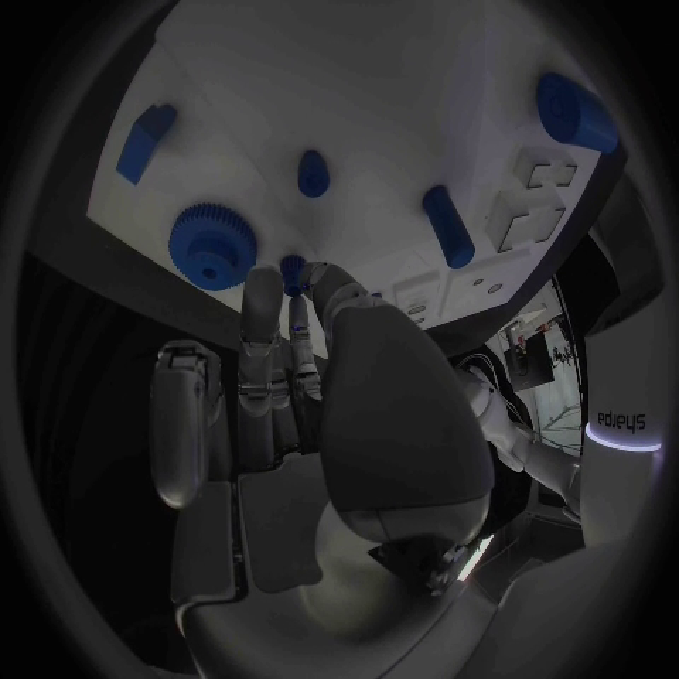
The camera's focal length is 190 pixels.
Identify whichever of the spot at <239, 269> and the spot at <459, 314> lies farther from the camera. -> It would be the spot at <459, 314>.
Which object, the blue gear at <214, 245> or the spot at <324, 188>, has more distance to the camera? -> The blue gear at <214, 245> is farther.
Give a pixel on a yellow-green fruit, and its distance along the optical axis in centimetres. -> I don't see a yellow-green fruit.
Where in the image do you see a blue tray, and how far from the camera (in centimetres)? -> I'd need a view that shows the blue tray, and this one doesn't.
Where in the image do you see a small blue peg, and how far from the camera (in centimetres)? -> <290, 266>, 14 centimetres
